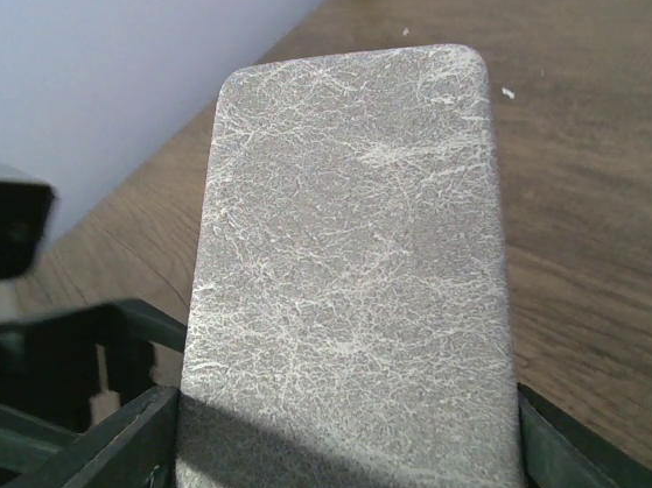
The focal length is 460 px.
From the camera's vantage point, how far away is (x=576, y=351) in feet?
0.690

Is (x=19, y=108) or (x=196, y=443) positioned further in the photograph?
(x=19, y=108)

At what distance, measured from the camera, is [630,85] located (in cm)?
29.8

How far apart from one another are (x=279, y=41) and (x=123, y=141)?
253mm

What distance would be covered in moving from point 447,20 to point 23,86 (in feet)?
1.555

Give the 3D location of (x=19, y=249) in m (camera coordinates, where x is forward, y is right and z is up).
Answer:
(0.184, -0.125, -0.002)

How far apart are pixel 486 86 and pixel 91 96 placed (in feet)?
1.921

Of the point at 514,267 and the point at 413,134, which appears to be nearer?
the point at 413,134

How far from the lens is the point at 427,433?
0.258 feet

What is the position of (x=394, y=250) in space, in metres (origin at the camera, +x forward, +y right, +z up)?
(0.091, 0.014, -0.001)

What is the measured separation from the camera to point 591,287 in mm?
226

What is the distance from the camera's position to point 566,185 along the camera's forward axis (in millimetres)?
271

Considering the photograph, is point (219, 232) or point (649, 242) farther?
point (649, 242)

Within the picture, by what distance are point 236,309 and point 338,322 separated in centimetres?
2.2

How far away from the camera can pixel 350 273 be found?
9.1 cm

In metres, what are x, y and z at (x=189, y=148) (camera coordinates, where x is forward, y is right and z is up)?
(0.541, -0.162, 0.113)

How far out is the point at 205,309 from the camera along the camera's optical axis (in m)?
0.095

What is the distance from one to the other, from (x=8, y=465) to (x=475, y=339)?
0.124 metres

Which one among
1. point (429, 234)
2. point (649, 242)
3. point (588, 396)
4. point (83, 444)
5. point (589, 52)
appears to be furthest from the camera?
point (589, 52)

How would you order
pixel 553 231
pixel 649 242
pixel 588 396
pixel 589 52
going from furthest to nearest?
1. pixel 589 52
2. pixel 553 231
3. pixel 649 242
4. pixel 588 396

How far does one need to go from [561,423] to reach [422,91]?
2.83 inches

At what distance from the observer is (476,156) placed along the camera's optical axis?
3.71 inches

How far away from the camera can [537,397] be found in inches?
3.34
